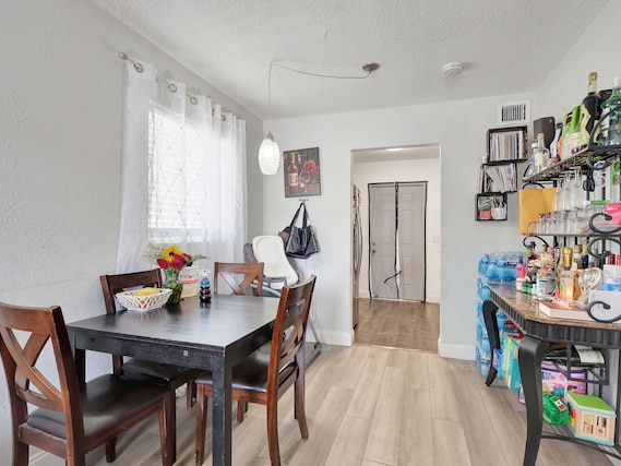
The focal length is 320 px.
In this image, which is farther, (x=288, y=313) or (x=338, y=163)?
(x=338, y=163)

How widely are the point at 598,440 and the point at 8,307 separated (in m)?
2.56

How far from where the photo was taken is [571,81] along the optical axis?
205cm

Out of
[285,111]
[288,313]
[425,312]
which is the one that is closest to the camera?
[288,313]

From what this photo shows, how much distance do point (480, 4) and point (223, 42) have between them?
1.53 metres

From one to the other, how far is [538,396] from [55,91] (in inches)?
108

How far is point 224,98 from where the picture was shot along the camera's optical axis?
114 inches

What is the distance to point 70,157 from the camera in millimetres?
1639

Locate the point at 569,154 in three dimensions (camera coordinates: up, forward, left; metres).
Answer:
(0.40, 1.57, -1.31)

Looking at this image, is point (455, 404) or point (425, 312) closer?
point (455, 404)

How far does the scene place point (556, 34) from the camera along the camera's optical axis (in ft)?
6.30

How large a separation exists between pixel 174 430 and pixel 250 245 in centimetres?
170

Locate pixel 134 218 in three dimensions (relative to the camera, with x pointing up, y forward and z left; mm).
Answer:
(87, 1962, 1083)

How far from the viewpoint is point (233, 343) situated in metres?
1.25

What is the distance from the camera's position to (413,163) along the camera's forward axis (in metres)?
5.19

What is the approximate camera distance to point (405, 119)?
3.05 metres

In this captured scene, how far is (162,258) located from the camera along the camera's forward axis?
74.5 inches

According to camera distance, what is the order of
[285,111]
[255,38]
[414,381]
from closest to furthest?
[255,38]
[414,381]
[285,111]

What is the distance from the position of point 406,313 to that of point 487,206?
7.33ft

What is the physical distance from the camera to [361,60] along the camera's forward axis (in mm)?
2251

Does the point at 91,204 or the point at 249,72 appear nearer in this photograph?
the point at 91,204

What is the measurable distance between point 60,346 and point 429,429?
1905 millimetres

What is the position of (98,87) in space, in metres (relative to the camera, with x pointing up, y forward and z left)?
(0.81, 1.78, 1.18)
